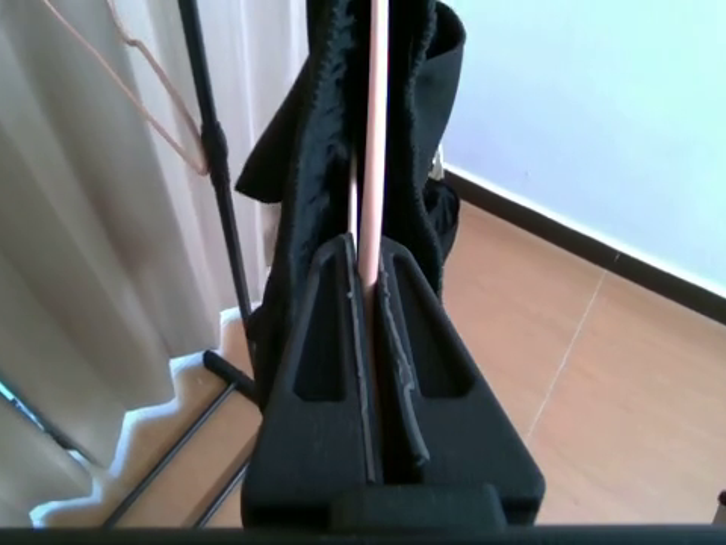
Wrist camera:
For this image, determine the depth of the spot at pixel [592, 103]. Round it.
5 feet

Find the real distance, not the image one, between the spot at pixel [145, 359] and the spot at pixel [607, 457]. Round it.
4 feet

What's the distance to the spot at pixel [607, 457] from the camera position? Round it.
4 feet

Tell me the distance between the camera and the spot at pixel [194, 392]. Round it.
4 feet

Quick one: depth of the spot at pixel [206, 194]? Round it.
4 feet

